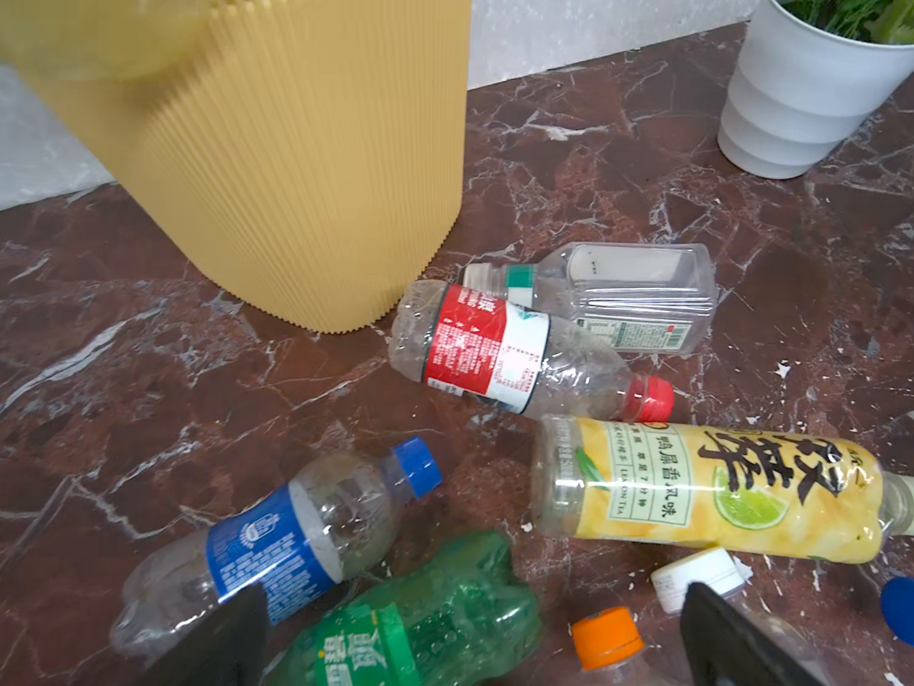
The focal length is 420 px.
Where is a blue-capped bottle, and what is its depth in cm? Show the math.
Position in the image: (321, 530)
Edge pixels: (248, 509), (304, 606)
Apparent span = sqrt((304 - 248)**2 + (606 - 509)**2) = 112 px
Real span ~ 5.1 cm
Distance = focal length * real span / apparent span = 420 * 5.1 / 112 = 19.1 cm
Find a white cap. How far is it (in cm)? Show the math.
Position in the image: (710, 566)
Edge pixels: (657, 595), (735, 564)
Apparent span = sqrt((735 - 657)**2 + (595 - 564)**2) = 84 px
Real span ~ 4.0 cm
Distance = focal length * real span / apparent span = 420 * 4.0 / 84 = 20.0 cm
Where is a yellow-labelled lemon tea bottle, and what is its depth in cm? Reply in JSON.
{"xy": [772, 493], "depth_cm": 20.7}
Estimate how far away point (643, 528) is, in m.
0.212
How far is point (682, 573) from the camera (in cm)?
20.5
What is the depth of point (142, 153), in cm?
19.2
